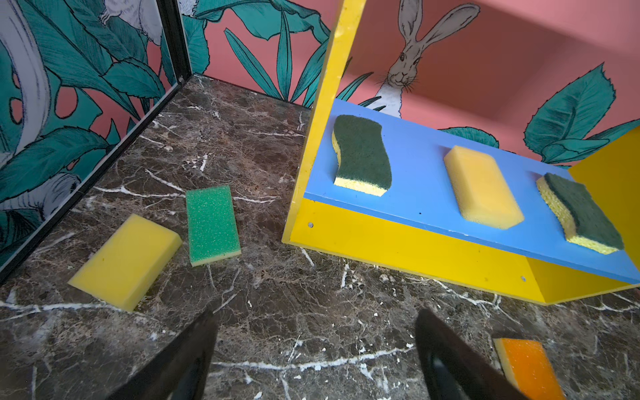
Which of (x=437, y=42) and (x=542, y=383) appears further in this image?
(x=437, y=42)

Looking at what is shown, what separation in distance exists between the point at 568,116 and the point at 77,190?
1.07 meters

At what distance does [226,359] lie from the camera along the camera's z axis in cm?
27.9

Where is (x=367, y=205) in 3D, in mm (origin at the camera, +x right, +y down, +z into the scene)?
(66, 14, 276)

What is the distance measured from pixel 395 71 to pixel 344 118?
31.3 cm

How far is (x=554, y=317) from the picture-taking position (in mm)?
417

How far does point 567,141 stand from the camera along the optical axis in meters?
0.60

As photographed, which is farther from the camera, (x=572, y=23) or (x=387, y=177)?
(x=572, y=23)

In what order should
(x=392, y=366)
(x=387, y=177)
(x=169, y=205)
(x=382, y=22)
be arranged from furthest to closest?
(x=382, y=22) > (x=169, y=205) > (x=392, y=366) > (x=387, y=177)

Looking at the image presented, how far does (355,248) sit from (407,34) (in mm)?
436

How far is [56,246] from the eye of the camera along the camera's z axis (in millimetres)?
303

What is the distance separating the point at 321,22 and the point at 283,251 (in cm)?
45.5

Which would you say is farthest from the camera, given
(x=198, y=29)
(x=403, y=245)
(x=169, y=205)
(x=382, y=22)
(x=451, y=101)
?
(x=451, y=101)

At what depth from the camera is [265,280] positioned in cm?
33.9

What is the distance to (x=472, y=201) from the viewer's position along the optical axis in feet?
0.94

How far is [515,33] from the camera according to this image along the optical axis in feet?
1.49

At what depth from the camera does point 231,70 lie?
23.03 inches

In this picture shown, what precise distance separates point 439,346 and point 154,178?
1.482 feet

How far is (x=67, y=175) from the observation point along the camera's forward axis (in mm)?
375

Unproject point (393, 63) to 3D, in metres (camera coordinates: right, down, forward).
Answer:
(0.188, -0.283, 0.525)

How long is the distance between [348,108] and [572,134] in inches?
25.78

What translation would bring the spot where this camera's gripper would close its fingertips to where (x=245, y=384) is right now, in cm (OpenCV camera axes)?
(-8.1, 16.5, 17.6)

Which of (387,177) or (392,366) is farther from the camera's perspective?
(392,366)

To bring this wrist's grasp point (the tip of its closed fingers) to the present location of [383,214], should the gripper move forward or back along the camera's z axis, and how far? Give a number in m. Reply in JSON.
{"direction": "forward", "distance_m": 0.184}

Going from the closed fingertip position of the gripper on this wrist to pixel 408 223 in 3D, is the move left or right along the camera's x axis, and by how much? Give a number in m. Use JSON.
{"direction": "right", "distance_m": 0.121}

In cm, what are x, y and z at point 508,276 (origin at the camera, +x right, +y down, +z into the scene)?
(37.4, 14.9, 43.0)

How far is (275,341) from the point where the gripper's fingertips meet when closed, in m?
0.25
